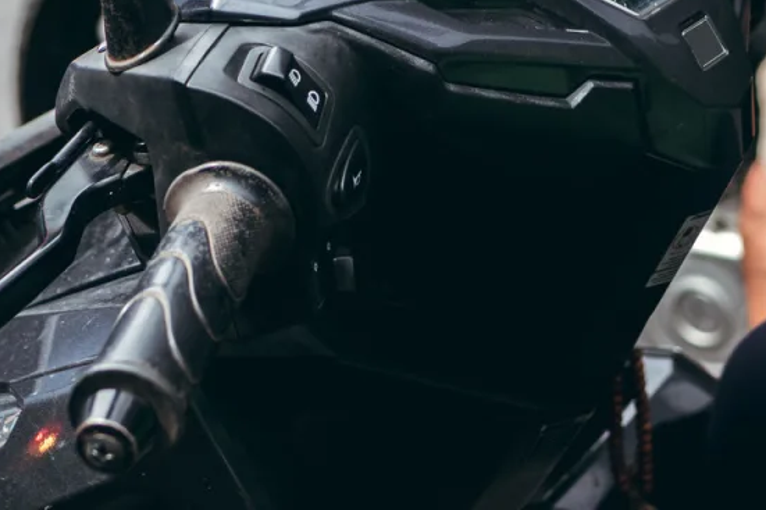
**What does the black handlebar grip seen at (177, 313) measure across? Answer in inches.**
roughly 1.4 inches

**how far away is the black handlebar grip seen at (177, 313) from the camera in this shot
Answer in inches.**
Close to 36.2 inches.

